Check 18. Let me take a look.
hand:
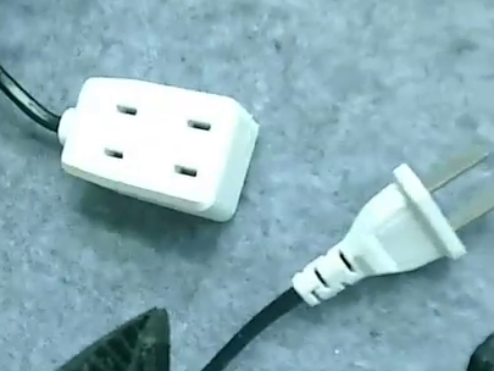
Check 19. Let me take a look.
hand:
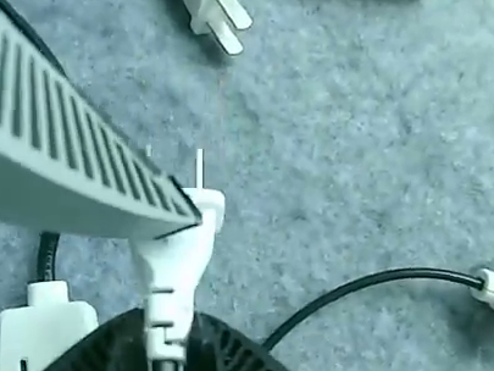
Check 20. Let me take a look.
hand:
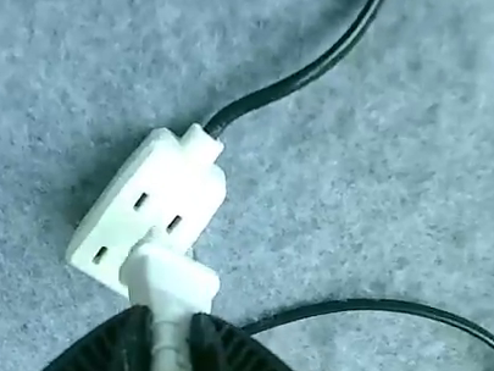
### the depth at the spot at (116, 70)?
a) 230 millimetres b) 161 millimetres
b

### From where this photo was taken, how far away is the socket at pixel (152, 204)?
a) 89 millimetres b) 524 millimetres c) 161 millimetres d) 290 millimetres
c

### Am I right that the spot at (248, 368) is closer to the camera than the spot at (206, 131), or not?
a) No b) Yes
b

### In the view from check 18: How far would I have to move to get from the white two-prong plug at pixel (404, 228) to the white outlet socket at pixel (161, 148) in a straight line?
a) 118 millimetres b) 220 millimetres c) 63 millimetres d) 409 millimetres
c

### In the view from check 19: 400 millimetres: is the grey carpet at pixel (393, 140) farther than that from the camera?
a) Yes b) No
b

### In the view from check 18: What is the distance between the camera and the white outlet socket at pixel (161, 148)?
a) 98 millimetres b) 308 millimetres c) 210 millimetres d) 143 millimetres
d

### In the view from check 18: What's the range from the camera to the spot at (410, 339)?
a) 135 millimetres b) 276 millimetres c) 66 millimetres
a

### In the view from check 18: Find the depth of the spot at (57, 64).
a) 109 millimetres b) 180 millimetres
b

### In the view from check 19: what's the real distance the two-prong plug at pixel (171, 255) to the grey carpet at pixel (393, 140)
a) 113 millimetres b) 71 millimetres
a

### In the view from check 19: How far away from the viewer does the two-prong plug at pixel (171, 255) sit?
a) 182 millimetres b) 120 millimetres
b

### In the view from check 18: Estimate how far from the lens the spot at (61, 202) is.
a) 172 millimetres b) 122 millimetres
a

